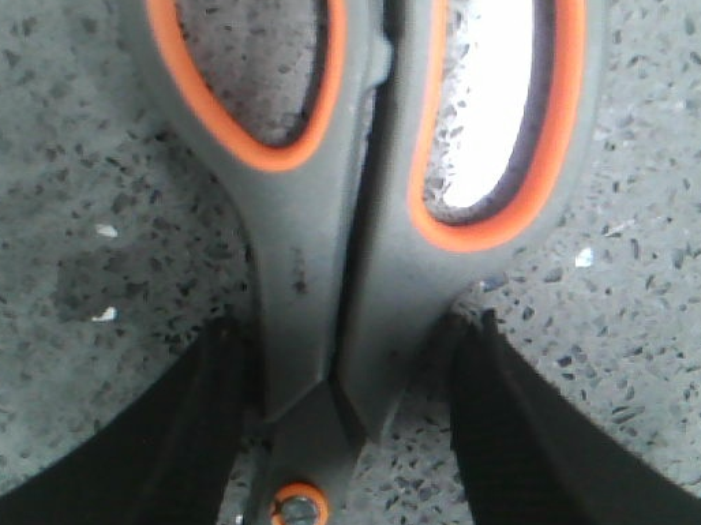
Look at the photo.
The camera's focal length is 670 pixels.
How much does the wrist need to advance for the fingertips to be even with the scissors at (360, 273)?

about 5 mm

